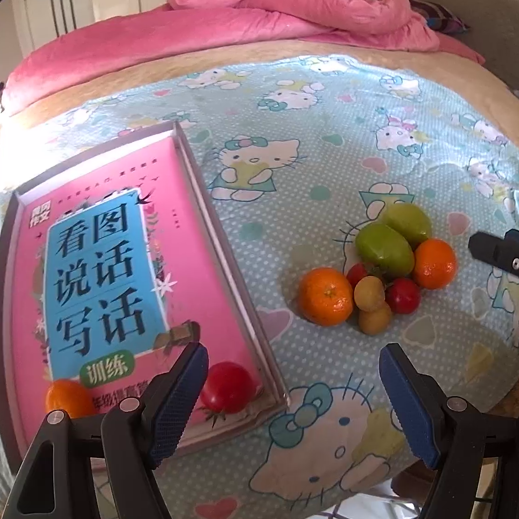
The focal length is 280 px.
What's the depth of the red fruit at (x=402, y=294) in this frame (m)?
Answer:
The depth is 0.209 meters.
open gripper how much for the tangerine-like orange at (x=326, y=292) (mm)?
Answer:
Around 38 millimeters, I'd say.
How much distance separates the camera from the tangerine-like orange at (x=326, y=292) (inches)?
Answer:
The camera is 7.5 inches from the tangerine-like orange at (x=326, y=292).
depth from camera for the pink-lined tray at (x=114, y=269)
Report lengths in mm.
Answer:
Its depth is about 196 millimeters.
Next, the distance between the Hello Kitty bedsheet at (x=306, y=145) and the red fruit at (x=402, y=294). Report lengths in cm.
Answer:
Close to 20.7 centimeters.
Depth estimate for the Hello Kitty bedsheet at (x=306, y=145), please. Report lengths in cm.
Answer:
Somewhere near 30.9 centimeters.
